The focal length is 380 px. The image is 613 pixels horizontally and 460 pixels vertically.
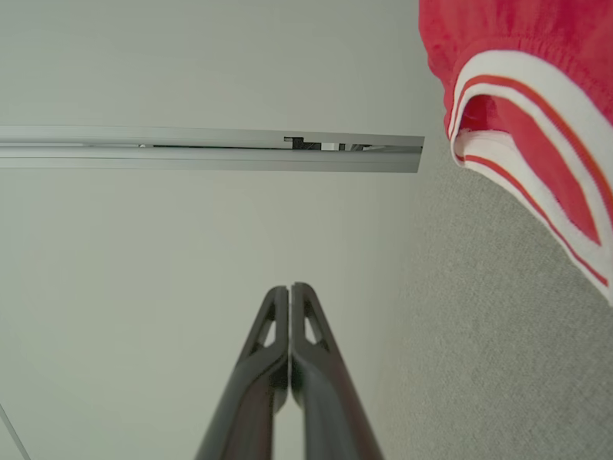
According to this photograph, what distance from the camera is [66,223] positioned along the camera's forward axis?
2.352 feet

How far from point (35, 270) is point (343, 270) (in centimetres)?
63.4

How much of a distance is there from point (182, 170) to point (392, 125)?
0.382 metres

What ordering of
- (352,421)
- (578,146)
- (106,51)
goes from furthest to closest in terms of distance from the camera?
1. (106,51)
2. (578,146)
3. (352,421)

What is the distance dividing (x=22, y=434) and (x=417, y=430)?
1.065 meters

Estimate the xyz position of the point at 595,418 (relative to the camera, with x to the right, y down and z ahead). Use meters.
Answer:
(0.117, 0.076, 0.150)

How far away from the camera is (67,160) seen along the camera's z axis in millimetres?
677

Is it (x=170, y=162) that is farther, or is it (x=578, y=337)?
(x=170, y=162)

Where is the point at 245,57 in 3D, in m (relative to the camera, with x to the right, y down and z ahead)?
(-0.099, -0.275, 0.626)

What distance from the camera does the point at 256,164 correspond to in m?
0.696

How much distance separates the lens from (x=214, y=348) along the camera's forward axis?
83.6 centimetres

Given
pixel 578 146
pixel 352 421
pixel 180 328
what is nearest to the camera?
pixel 352 421

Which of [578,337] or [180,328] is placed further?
[180,328]

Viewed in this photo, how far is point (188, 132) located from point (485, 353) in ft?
1.955

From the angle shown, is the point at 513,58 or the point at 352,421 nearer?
the point at 352,421

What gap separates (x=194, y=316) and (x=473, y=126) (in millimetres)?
711

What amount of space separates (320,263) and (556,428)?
60.5 cm

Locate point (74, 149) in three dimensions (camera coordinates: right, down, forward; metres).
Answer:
(-0.419, -0.145, 0.671)

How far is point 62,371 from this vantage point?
833 millimetres

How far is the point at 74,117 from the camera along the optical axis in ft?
2.136

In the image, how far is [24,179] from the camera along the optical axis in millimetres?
683

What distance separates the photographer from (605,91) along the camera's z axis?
12.3 cm

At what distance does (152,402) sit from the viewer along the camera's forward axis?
34.66 inches
